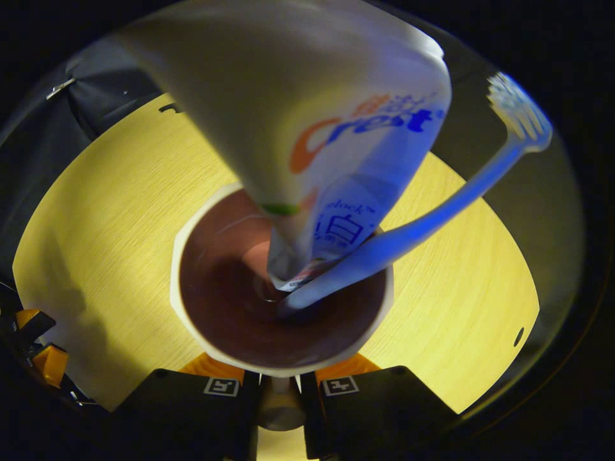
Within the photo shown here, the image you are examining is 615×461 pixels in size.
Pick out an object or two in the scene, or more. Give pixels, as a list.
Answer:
- blue toothbrush [435, 221]
- cup [282, 301]
- toothpaste tube [314, 128]

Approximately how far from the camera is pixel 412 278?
0.192 metres

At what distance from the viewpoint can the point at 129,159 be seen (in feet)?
0.684

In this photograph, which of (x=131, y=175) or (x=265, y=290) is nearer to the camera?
(x=265, y=290)

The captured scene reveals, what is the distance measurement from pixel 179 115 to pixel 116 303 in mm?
341

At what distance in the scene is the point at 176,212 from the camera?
18.5cm

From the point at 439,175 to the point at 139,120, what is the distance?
538 mm

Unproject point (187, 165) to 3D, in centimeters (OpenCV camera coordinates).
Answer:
(-14.3, -9.3, 20.9)

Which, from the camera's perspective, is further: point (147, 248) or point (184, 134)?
point (184, 134)

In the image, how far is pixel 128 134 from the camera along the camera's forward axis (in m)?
0.230

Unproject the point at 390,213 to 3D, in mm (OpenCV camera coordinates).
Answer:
(93, -21, 215)

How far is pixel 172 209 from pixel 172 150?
0.114 metres

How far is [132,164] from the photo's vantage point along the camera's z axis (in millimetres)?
205

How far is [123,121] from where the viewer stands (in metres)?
0.238

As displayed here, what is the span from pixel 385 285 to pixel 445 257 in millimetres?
201

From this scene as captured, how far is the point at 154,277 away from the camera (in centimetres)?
15.7

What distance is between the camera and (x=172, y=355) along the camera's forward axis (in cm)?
13.0

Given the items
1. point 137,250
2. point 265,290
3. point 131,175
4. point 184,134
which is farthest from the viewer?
point 184,134
